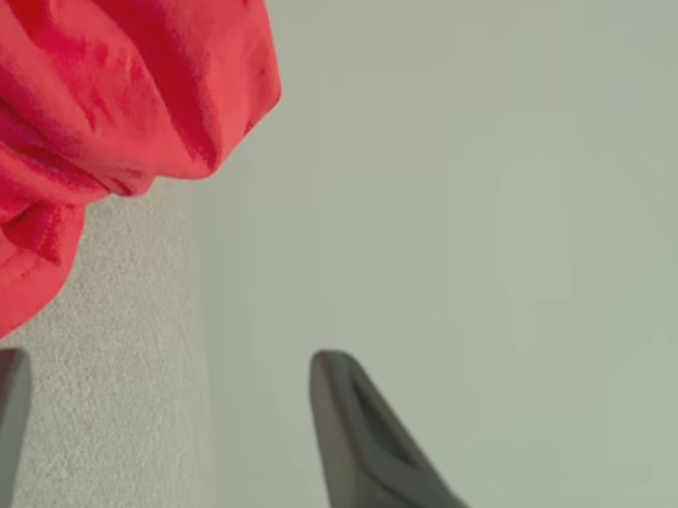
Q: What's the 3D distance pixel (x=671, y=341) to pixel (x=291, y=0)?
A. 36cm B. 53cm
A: B
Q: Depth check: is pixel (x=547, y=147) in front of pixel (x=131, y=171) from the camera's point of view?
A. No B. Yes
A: A
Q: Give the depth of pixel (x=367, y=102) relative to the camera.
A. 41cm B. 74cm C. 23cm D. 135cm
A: B
